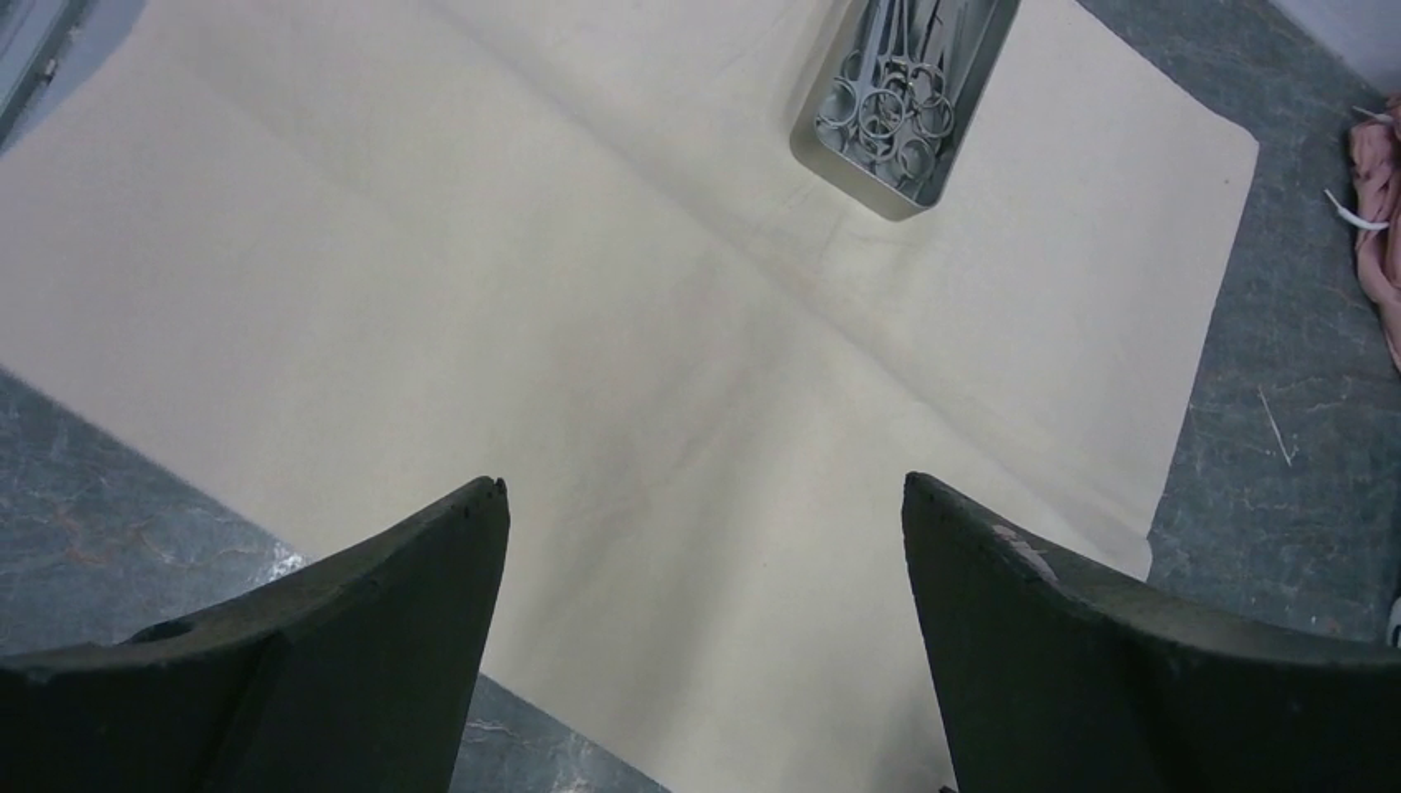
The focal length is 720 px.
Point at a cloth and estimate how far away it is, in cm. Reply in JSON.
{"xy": [430, 240], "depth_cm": 33.1}
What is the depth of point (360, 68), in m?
0.32
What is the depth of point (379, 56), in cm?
32.4
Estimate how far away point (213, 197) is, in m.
0.30
